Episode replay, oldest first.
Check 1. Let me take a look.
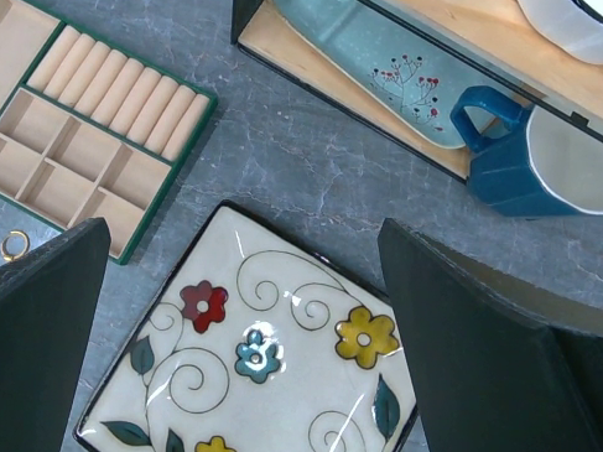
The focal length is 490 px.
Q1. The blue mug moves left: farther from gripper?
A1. no

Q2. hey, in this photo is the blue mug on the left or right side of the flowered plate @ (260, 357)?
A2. right

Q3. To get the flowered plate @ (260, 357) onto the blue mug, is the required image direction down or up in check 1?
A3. up

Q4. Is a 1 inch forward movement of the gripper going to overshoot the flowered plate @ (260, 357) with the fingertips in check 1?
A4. no

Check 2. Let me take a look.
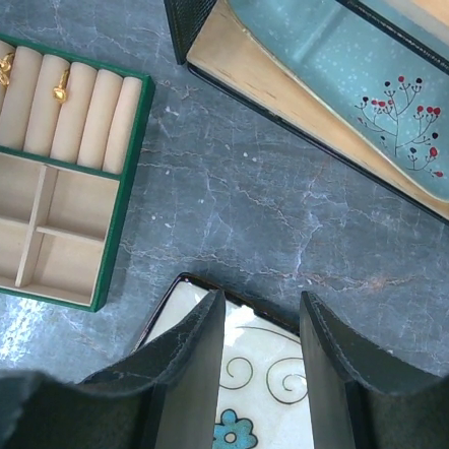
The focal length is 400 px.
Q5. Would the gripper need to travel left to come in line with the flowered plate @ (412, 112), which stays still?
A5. no

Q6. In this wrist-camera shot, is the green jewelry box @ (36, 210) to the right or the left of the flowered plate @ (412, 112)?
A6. left

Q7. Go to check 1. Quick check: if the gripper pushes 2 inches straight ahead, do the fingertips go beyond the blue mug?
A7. no

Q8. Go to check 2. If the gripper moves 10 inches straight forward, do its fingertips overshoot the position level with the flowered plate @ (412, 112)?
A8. yes

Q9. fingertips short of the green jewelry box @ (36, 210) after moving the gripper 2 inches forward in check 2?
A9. yes

